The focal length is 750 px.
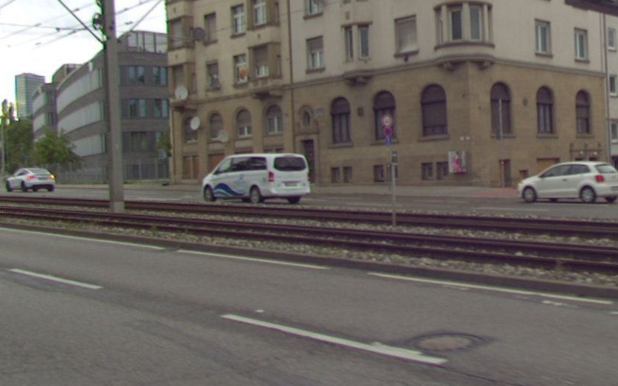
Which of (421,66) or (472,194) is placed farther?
(421,66)

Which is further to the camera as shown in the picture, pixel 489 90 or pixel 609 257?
pixel 489 90

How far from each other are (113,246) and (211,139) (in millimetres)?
37644

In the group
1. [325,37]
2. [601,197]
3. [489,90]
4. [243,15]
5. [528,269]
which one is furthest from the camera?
[243,15]

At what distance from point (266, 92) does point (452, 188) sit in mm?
15387

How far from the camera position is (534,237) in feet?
44.7

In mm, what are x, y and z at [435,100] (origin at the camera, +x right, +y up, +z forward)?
(6440, 4606, 37547)

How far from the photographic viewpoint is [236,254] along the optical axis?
13.6 metres

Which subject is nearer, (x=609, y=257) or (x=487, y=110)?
(x=609, y=257)

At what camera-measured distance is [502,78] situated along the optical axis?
37.3 m

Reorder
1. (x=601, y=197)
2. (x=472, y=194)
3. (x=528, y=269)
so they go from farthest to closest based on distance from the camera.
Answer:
(x=472, y=194)
(x=601, y=197)
(x=528, y=269)

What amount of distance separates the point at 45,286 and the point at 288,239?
5.82 meters

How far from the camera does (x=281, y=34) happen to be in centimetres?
4693

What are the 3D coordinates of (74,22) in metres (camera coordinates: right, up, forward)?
(-7.26, 5.31, 25.42)

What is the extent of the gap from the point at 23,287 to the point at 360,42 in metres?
32.1

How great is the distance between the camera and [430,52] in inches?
1471

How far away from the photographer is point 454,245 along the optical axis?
41.4ft

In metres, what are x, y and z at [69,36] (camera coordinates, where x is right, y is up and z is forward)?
(-8.16, 5.34, 28.04)

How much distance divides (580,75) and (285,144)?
18404 mm

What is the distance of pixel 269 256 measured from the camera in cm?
1292

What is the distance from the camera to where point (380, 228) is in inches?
666

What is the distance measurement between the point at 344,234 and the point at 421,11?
25.4m

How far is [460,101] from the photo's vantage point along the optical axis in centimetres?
3594
